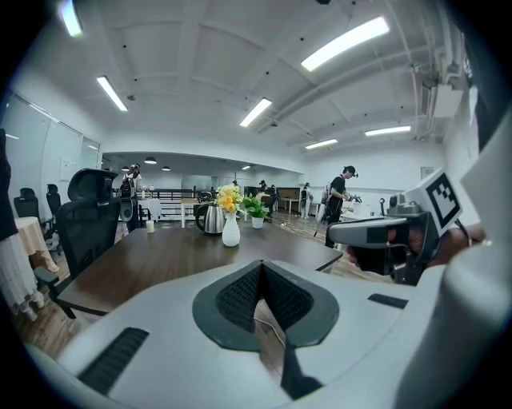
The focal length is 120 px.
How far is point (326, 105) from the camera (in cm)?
237.4
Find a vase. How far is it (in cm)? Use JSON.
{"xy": [232, 232], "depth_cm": 63.3}
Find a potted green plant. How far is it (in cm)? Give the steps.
Pixel: (253, 204)
Opposite edges: (249, 197), (262, 225)
Size in the image = sqrt((262 - 249)^2 + (225 - 197)^2) = 31 px
True size: about 26.9 cm
Distance from the camera = focal length * true size / size in the image = 120 * 26.9 / 31 = 104.1 cm
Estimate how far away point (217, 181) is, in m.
5.362
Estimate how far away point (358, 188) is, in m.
3.744
